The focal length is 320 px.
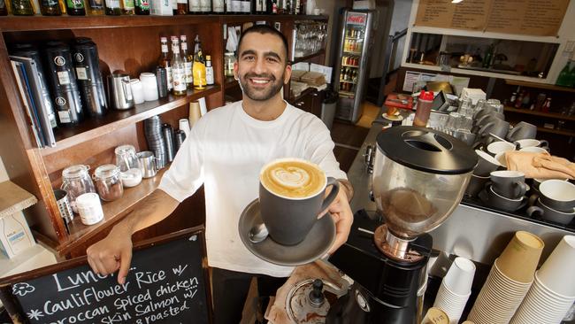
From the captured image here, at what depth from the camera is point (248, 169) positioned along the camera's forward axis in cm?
141

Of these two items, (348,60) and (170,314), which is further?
(348,60)

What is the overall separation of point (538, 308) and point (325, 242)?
0.74m

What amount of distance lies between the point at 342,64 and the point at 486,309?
18.1 feet

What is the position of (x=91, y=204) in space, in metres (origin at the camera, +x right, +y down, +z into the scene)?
(-0.95, 0.21, 1.53)

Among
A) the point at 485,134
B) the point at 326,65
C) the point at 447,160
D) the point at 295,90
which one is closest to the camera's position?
the point at 447,160

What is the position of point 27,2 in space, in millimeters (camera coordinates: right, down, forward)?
(-947, -582, 1153)

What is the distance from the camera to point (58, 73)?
132 cm

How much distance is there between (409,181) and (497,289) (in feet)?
1.79

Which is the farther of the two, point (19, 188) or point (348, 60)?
point (348, 60)

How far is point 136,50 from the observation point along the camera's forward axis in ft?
6.05

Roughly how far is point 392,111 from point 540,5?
3.13 meters

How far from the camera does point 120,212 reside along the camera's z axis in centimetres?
167

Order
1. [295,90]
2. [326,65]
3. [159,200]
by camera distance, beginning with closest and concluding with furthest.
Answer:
[159,200], [295,90], [326,65]

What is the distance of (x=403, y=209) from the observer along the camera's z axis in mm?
851

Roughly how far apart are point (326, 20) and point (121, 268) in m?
4.33

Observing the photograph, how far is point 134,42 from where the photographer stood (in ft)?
5.98

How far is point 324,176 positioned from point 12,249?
1503mm

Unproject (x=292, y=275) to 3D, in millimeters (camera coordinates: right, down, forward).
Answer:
(18, 414, 1151)

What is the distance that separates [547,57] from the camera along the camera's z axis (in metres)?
4.75

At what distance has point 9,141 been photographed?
122 centimetres

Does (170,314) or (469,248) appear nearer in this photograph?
(170,314)

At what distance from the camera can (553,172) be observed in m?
1.45
